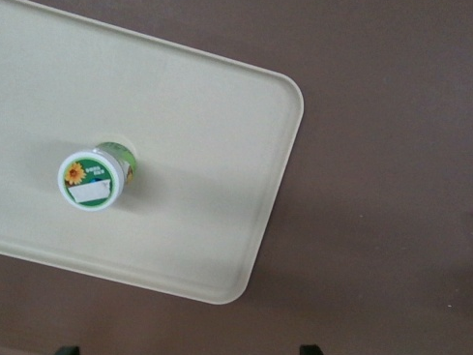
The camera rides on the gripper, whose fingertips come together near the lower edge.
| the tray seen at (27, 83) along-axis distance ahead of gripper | 24 centimeters |
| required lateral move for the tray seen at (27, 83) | left |
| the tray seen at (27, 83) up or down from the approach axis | up |
